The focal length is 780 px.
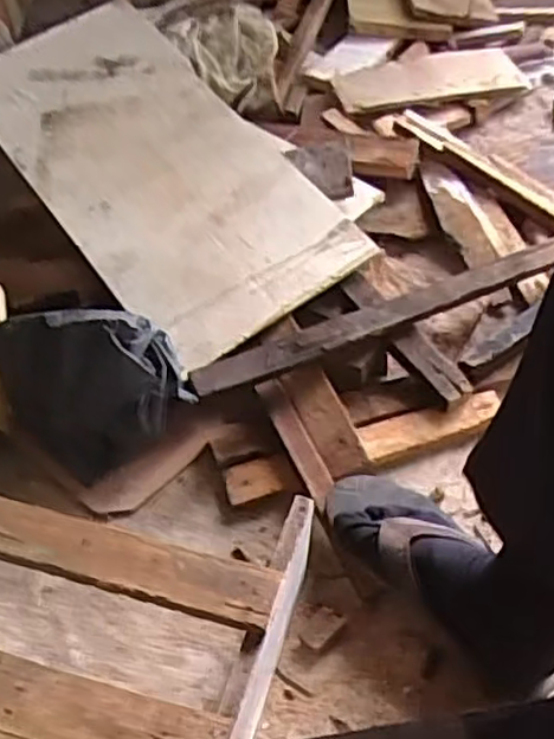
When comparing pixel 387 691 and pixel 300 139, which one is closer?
pixel 387 691

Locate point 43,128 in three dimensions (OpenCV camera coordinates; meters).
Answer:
(-0.287, -0.287, 1.069)

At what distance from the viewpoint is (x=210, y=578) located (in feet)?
1.873

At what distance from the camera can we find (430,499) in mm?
795

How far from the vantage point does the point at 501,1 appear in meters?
1.459

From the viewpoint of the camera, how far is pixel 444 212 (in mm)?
1046

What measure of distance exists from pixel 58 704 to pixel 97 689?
26 mm

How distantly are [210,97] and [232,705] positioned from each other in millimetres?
785

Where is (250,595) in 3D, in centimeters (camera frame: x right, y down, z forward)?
(-1.9, 16.7, 55.8)

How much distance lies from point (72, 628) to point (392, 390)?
1.388 feet

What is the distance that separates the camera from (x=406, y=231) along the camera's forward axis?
1.054 m

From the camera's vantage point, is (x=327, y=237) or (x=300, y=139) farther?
(x=300, y=139)

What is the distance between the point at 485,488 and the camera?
0.581 metres

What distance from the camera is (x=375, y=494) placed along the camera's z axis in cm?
75.6

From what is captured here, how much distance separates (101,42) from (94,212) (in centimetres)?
27.0

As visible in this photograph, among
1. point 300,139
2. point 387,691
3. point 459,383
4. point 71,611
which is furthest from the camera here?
point 300,139

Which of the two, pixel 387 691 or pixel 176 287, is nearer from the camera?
pixel 387 691

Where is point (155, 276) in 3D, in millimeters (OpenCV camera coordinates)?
(-133, -96, 924)

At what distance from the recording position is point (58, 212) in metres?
0.995

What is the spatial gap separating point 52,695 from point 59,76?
850 mm

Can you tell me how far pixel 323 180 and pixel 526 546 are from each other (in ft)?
1.958

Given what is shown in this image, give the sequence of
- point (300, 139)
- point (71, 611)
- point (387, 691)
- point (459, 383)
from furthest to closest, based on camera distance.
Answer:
point (300, 139), point (459, 383), point (71, 611), point (387, 691)

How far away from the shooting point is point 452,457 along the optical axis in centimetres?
82.3
